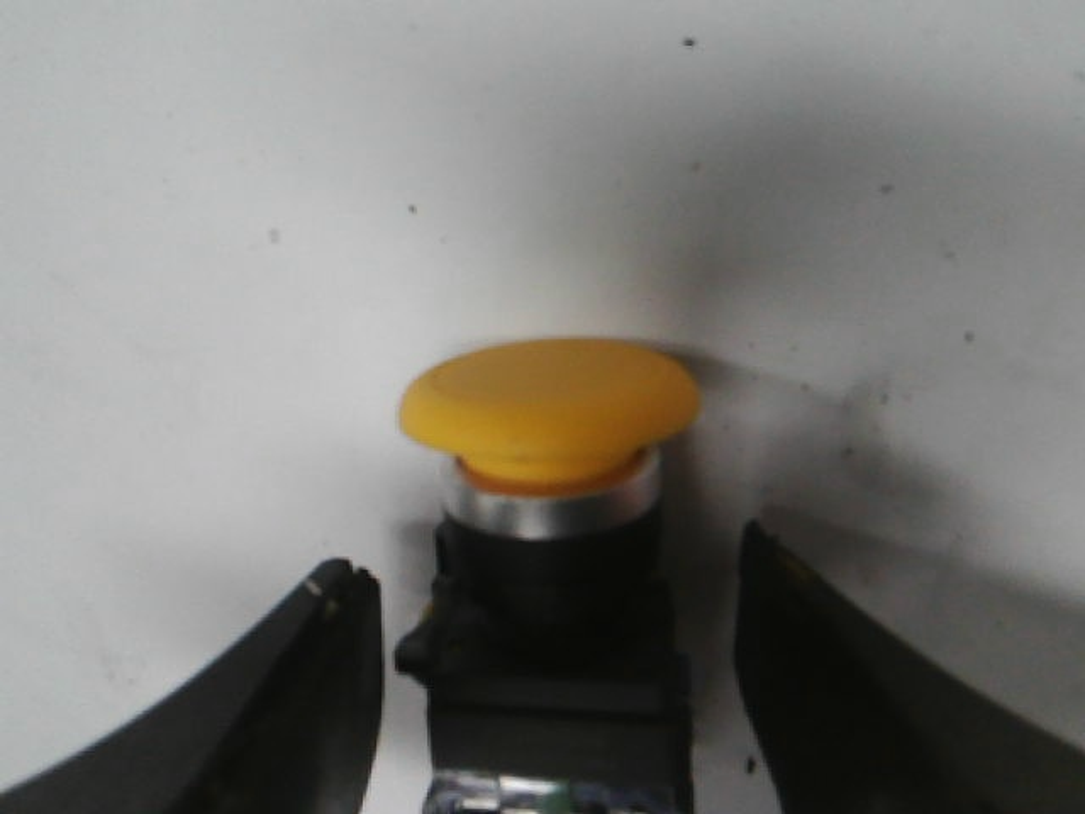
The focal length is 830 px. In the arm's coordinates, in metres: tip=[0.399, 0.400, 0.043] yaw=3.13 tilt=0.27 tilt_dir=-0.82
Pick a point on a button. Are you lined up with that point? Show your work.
Button: pixel (553, 511)
Going straight down, the gripper lands at: (558, 616)
Error right in the picture: about 0.002 m
Error up in the picture: about 0.019 m
Picture right, in the arm's axes = (cos(yaw), sin(yaw)) = (cos(3.13), sin(3.13)) = (-1.000, 0.012)
Picture up, in the arm's axes = (-sin(yaw), cos(yaw)) = (-0.012, -1.000)
Move = error right * picture right + error up * picture up = 0.002 * (-1.000, 0.012) + 0.019 * (-0.012, -1.000) = (-0.002, -0.019) m
Goal = tip + move = (0.399, 0.400) + (-0.002, -0.019) = (0.397, 0.381) m
Length of the move = sqrt((-0.002)^2 + (-0.019)^2) = 0.019 m
Lined up (within 0.02 m)? 0.019 < 0.02, so yes
